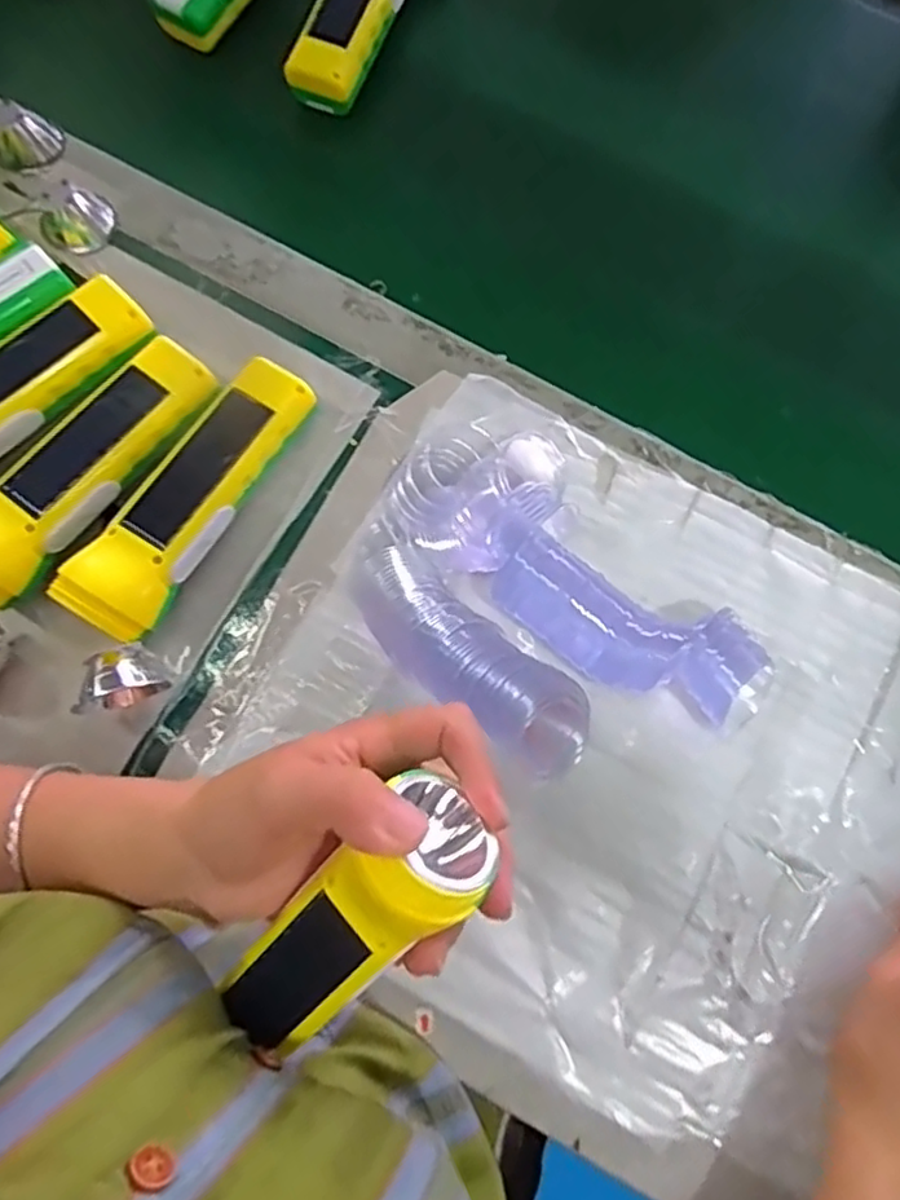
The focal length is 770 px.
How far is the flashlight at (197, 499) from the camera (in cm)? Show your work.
Edge pixels: (304, 381), (85, 620)
Real size ≈ 17.2 cm
Size in the image = √((304 − 85)² + (620 − 381)²) = 324 px
Depth = focal length × real size / size in the image = 770 × 17.2 / 324 = 40.9 cm
